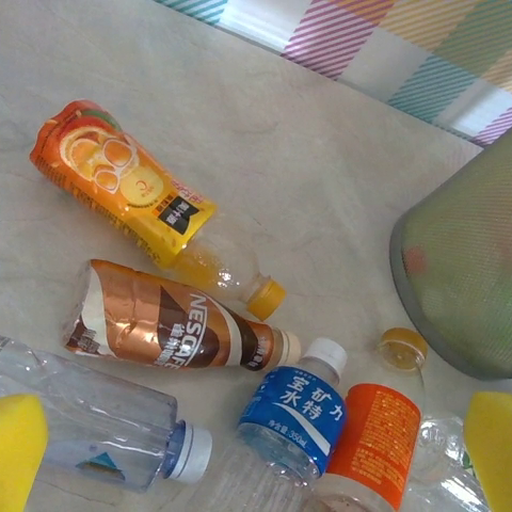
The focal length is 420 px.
Prompt: Which piece, left or right, would the orange juice bottle seen at (x=82, y=152) land in if the picture were sliced top to bottom at a point between the blue-labelled bottle seen at (x=280, y=450) and the orange juice bottle seen at (x=82, y=152)?
(a) left
(b) right
Response: a

Prompt: If the arm on the image's right takes whichever of the two is further right, which does it take, the orange juice bottle seen at (x=82, y=152) or the blue-labelled bottle seen at (x=280, y=450)?
(a) the blue-labelled bottle
(b) the orange juice bottle
Response: a

Prompt: Suppose the wrist-camera picture is spun 180 degrees. Of the orange juice bottle seen at (x=82, y=152) or the blue-labelled bottle seen at (x=280, y=450), which ends up closer to the image's top?
(a) the orange juice bottle
(b) the blue-labelled bottle
Response: b

